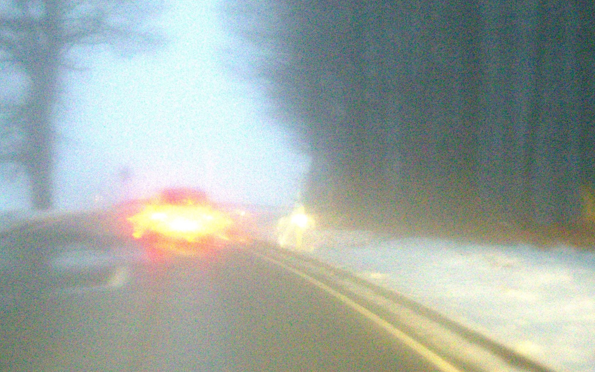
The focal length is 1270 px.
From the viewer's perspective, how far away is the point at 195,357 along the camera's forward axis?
11.0m

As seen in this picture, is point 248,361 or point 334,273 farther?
point 334,273

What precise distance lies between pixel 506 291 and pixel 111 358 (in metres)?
7.57

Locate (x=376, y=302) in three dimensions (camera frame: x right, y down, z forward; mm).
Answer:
(1095, 1593, 17493)

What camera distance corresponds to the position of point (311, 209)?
28.0 metres

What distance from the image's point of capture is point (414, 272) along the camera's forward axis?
2181 cm

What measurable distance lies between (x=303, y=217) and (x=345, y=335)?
1516 centimetres

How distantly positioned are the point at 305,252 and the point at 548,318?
14.1 m

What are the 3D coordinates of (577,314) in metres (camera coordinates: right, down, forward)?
(3.04, 1.39, 13.79)

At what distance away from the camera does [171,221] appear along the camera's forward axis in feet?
98.3

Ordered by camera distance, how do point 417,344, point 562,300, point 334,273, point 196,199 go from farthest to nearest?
point 196,199, point 334,273, point 562,300, point 417,344

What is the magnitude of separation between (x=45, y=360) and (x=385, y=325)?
447 cm

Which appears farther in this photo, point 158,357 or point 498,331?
point 498,331

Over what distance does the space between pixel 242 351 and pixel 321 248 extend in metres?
16.8

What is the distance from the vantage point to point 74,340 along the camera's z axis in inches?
463

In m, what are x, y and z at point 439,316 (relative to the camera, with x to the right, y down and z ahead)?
(1.63, 1.49, 14.53)

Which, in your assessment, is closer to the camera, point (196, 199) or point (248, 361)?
point (248, 361)

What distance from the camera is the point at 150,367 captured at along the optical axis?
1031 cm

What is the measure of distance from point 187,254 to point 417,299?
1399cm

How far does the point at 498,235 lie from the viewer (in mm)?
26968

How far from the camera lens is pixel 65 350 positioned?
11007mm

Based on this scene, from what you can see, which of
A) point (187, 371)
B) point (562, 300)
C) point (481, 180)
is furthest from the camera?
point (481, 180)

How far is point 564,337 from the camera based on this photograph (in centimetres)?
1212
